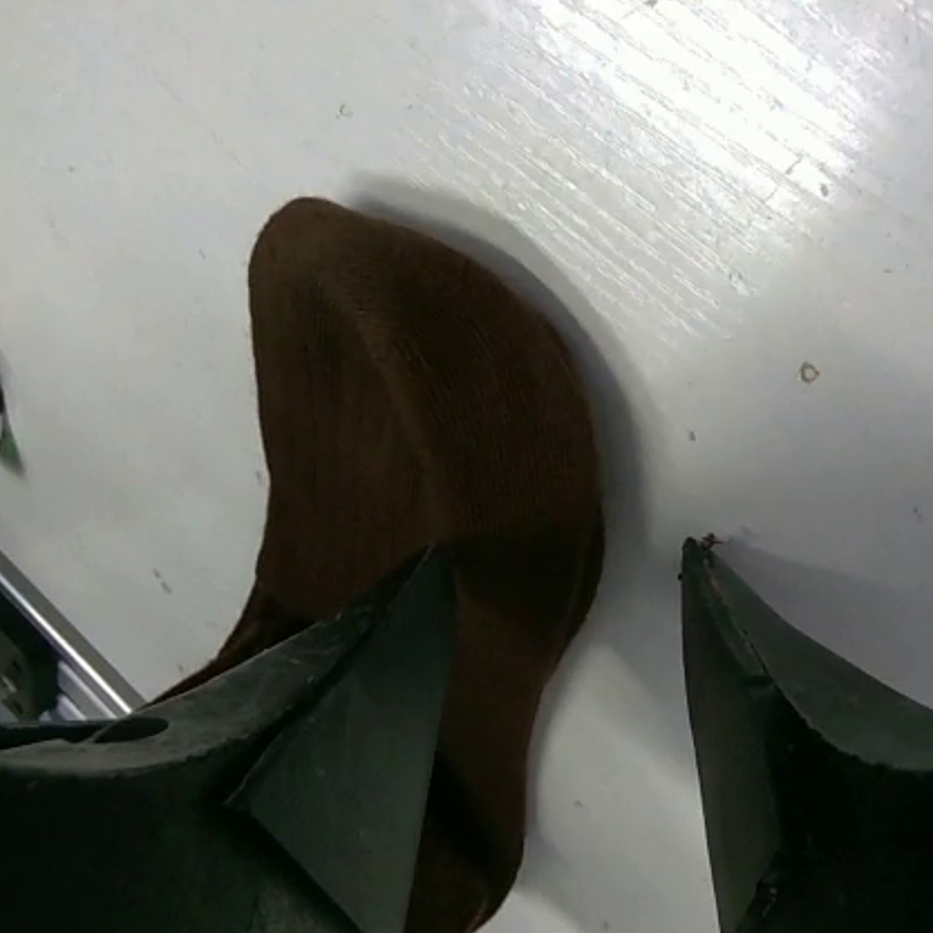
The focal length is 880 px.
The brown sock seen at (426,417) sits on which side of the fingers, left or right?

left

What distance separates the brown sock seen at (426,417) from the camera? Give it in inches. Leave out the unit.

5.5

